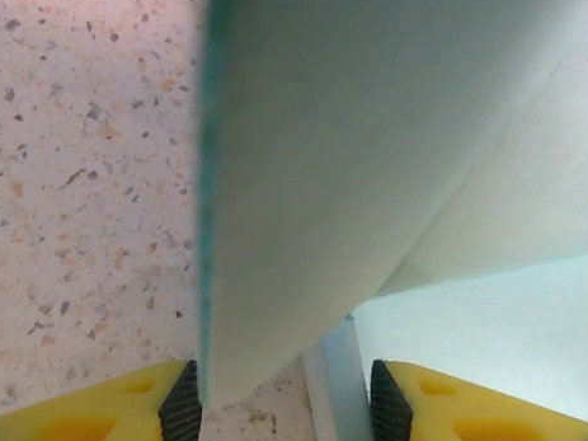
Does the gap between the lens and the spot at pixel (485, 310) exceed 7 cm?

Yes.

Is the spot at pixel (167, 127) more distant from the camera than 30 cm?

No.

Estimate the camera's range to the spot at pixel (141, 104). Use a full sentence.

In this image, the depth of the spot at pixel (141, 104) is roughly 12.3 cm.

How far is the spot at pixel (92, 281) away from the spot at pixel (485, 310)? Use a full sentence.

Between the spot at pixel (92, 281) and the spot at pixel (485, 310), the distance is 10.2 cm.

